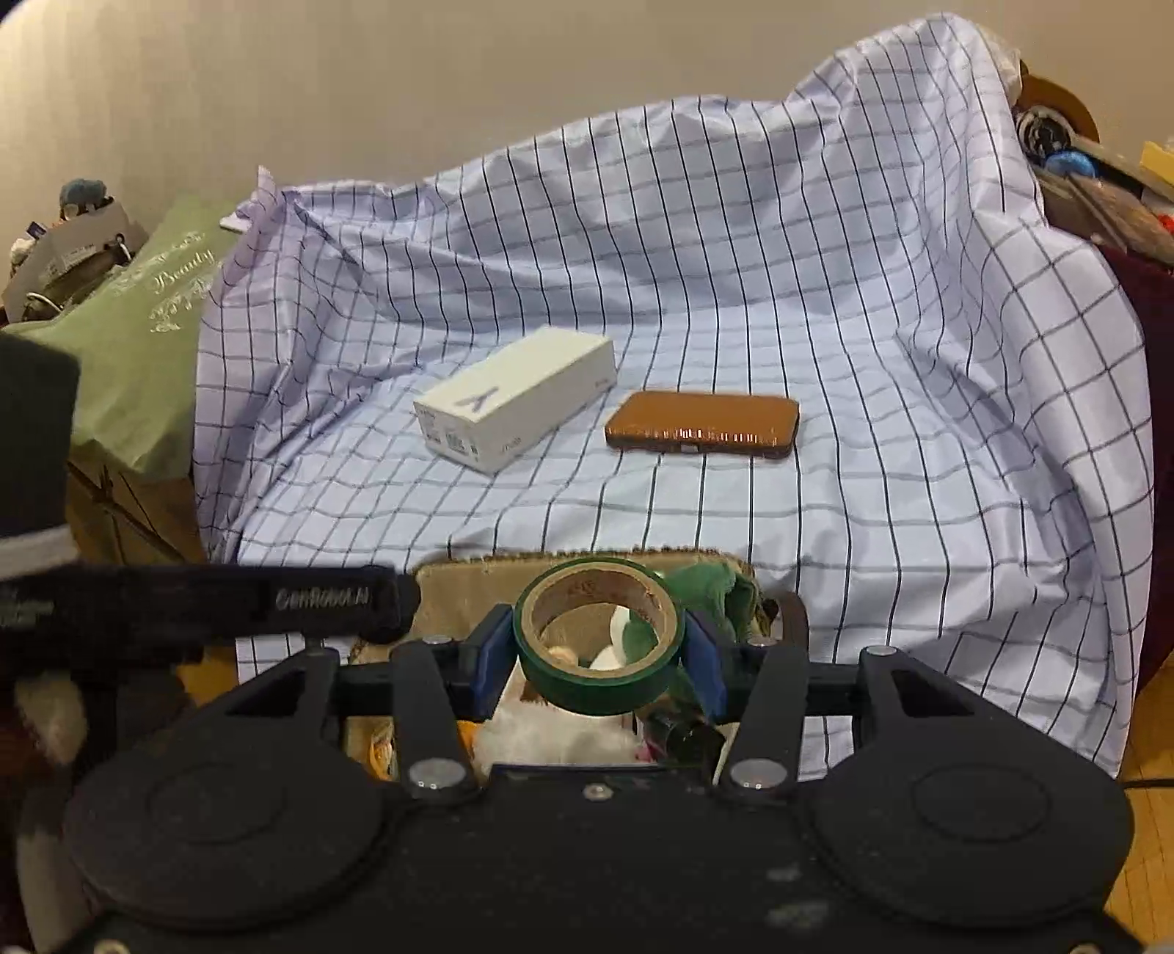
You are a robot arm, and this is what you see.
Which border of the frame, right or left, lies furthest from the green pillow at (140, 359)?
right
If each half of the frame held a separate inventory, which half's inventory, right or left, would be missing the green pillow at (140, 359)?
right
If you could just squeeze the white box at (495, 409) through an opening, would the green tape roll make it through that same opening?
yes
Should the robot plan a wider path for the white box at (495, 409) than for the green tape roll?
yes
